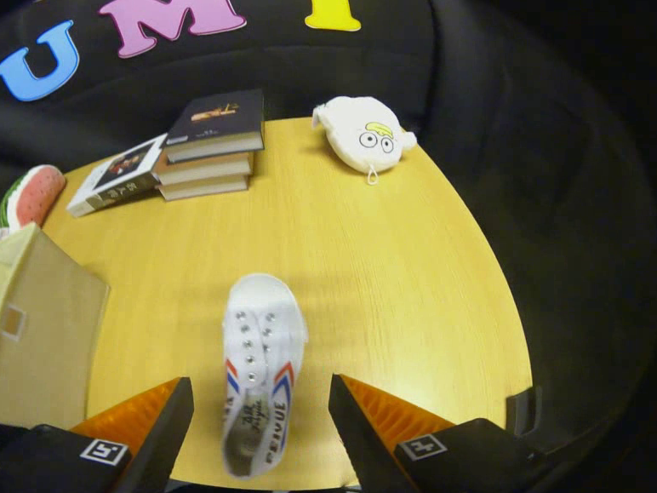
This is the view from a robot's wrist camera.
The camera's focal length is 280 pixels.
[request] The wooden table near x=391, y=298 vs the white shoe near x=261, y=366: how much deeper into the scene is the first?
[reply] around 0.097 metres
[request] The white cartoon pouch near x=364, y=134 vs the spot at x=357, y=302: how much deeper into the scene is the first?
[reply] around 0.109 metres
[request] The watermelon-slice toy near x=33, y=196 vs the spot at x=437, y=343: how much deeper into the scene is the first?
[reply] around 0.094 metres
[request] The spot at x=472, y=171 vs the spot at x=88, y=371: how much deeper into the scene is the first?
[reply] around 0.594 metres
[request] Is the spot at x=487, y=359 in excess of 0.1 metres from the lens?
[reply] yes
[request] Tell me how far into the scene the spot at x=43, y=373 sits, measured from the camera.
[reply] around 0.151 metres
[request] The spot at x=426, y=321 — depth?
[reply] around 0.303 metres
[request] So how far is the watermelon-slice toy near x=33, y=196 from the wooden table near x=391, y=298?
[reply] around 0.805 metres
